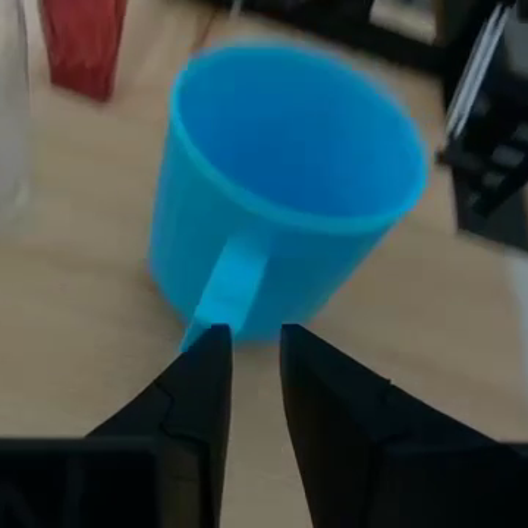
With respect to the fingers, the blue mug is located on the right.
In the gripper frame, the vertical correction needed to align with the blue mug is 2 centimeters up.
In the gripper's forward direction, the gap from the tips to the blue mug measures 11 centimeters.
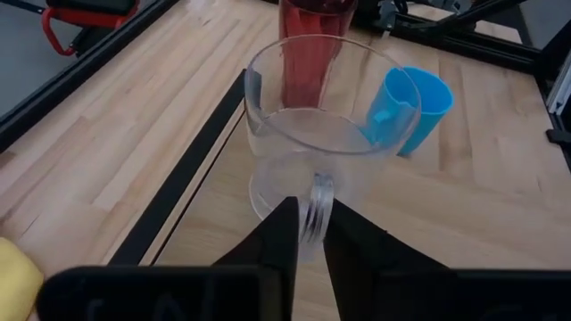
With respect to the fingers, the yellow cloth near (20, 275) is located on the left.
In the gripper frame, the vertical correction needed to align with the yellow cloth is 13 centimeters down.
In the gripper's forward direction, the gap from the tips to the yellow cloth measures 11 centimeters.
